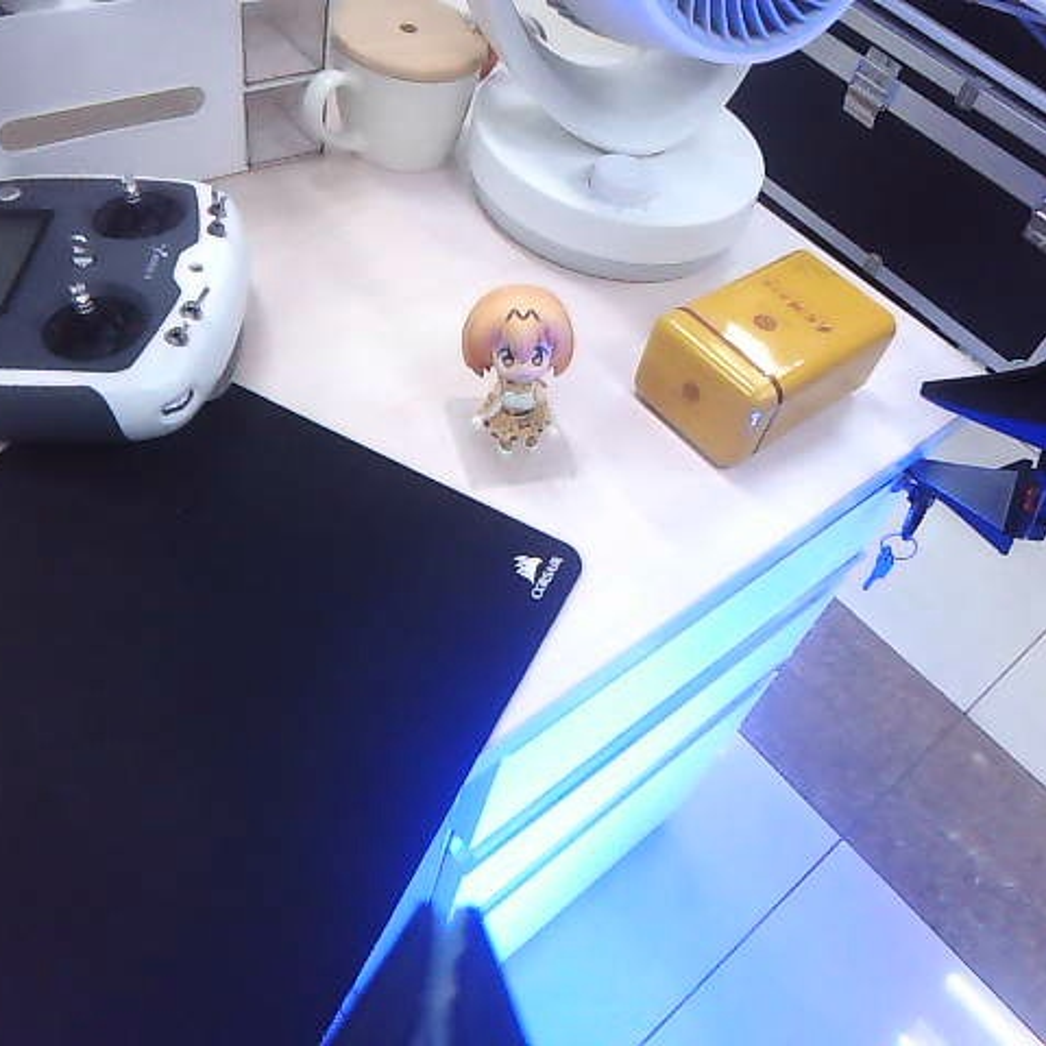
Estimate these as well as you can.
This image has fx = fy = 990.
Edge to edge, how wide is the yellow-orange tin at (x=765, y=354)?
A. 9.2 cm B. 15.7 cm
A.
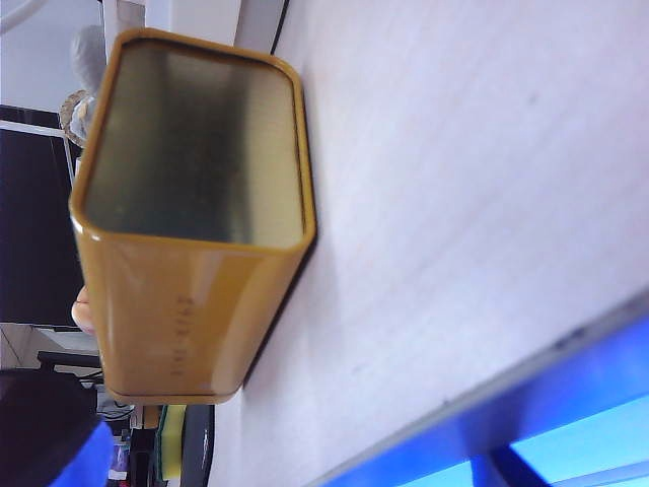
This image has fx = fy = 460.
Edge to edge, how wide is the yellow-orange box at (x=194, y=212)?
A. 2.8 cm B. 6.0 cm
B.
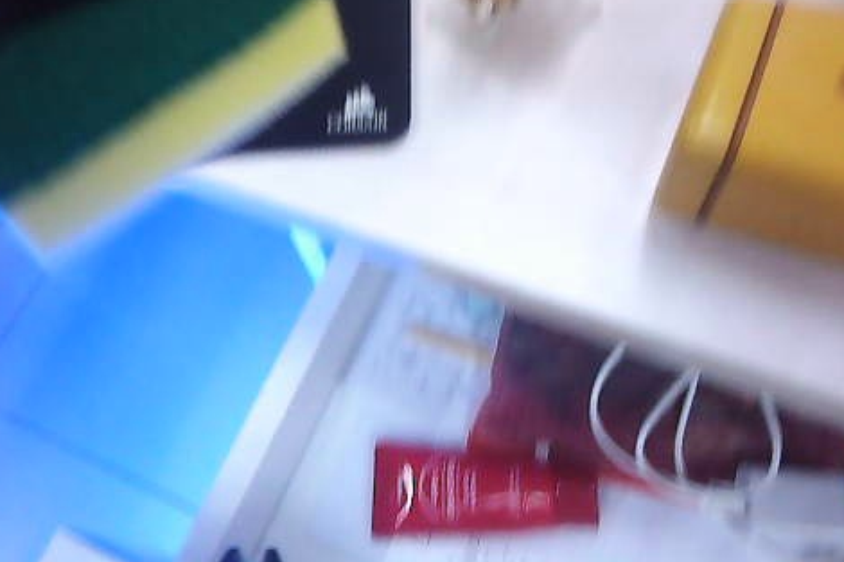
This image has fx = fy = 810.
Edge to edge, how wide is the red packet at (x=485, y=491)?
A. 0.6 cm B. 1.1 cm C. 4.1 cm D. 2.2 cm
C.
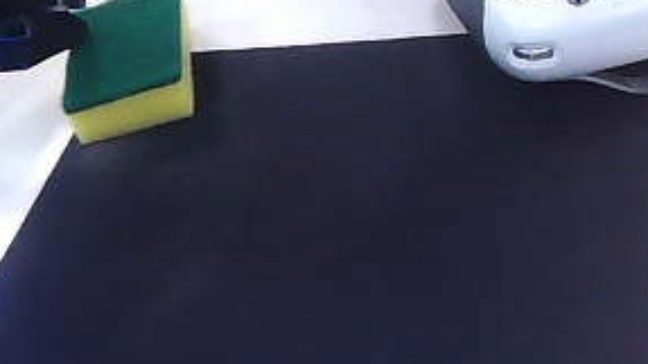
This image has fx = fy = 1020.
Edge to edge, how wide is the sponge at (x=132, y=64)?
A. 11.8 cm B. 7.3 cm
B.
